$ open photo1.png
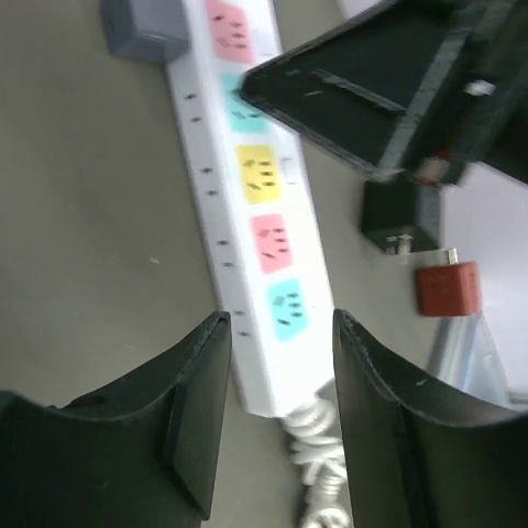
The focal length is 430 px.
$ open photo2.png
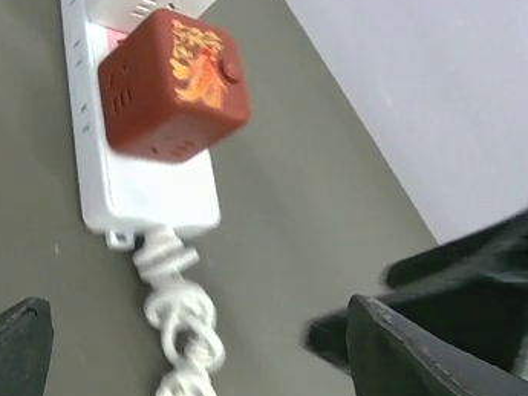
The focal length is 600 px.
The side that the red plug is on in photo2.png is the left.
